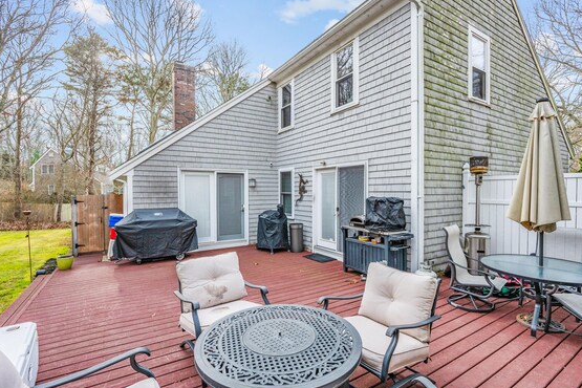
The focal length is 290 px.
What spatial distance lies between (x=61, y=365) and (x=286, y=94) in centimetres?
774

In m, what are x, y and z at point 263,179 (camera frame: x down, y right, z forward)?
(-0.43, -0.80, 8.79)

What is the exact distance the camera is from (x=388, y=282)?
2536 mm

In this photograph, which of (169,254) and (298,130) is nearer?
(169,254)

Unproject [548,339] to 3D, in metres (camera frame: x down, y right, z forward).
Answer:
(1.52, 2.71, 3.01)

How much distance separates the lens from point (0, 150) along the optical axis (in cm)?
1680

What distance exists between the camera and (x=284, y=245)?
7.64 m

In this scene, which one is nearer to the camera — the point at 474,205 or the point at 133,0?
the point at 474,205

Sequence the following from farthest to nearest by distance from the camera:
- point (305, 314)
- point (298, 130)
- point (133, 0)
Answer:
1. point (133, 0)
2. point (298, 130)
3. point (305, 314)

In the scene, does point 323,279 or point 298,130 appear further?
point 298,130

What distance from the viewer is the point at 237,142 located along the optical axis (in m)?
8.38

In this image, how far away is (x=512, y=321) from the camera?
343 cm

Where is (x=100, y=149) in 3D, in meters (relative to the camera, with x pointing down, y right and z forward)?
(-2.24, -9.51, 14.84)

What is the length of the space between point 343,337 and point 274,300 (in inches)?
97.8

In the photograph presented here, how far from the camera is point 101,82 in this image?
1314cm

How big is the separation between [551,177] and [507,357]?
2020mm

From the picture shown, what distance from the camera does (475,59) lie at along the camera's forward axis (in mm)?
5987

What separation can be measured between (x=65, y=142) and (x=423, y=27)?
16098mm

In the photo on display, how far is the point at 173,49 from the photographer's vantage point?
1349 cm

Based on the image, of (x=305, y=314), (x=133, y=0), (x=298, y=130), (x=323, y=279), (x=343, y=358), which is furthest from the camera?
(x=133, y=0)

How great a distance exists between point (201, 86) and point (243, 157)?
8526 mm

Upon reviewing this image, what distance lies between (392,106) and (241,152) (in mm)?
4570

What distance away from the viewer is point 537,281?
295 cm
